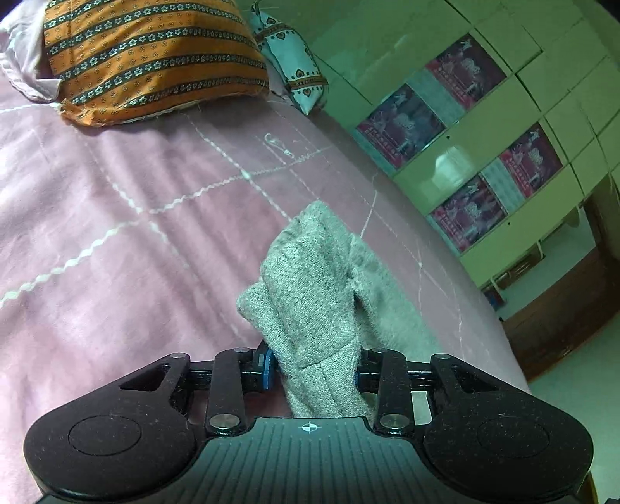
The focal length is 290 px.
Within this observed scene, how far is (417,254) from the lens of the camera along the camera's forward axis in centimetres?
61.1

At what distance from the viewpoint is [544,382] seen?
200.5 centimetres

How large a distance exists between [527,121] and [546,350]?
82.70 inches

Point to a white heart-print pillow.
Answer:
(291,66)

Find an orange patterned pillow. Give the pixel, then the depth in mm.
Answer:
[147,58], 165 mm

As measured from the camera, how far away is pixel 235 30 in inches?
10.38

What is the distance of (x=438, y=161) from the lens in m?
1.678

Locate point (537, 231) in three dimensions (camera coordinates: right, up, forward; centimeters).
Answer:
(172.2, 29.9, 171.9)

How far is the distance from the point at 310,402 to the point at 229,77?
0.363m

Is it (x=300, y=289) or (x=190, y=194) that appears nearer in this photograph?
(x=300, y=289)

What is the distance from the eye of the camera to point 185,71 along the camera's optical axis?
210 mm

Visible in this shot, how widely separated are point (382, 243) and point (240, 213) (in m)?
0.294

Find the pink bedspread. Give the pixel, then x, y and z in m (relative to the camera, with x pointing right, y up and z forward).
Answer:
(116, 233), at (-0.096, 0.019, 0.122)

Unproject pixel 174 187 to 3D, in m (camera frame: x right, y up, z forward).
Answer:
(-0.094, 0.058, 0.182)

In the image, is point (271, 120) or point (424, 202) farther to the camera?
point (424, 202)

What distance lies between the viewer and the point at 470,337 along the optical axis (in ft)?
1.829

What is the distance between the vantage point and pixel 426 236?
902 mm

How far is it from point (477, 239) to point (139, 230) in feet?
7.128

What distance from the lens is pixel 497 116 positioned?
1.429 metres

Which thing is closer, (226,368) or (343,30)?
(226,368)
